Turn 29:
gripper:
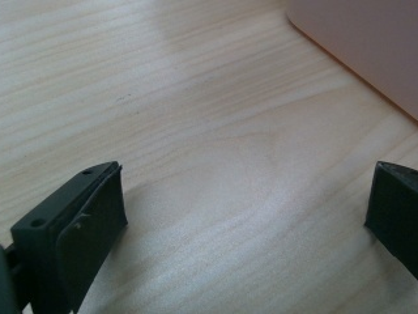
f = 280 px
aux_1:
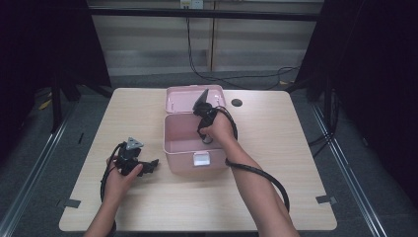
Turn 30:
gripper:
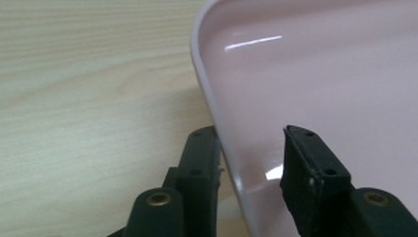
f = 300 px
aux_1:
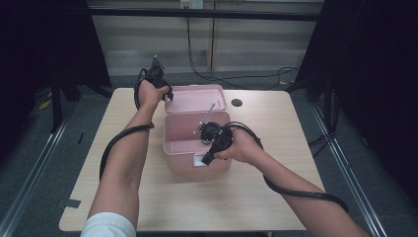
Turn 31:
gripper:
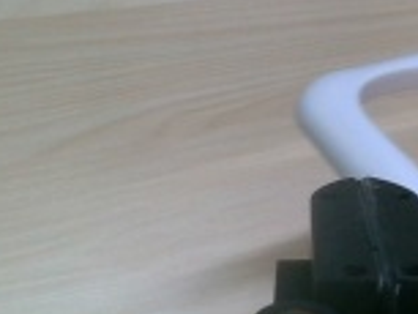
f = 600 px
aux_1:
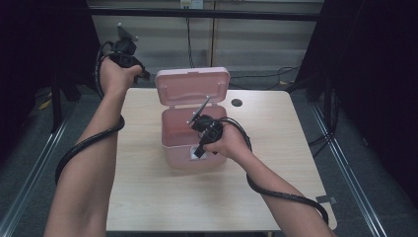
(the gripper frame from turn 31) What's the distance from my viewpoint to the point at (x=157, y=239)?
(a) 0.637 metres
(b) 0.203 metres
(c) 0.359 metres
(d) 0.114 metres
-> c
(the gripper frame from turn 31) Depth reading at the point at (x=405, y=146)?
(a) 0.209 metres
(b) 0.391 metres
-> b
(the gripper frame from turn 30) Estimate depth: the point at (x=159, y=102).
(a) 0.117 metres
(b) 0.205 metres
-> b
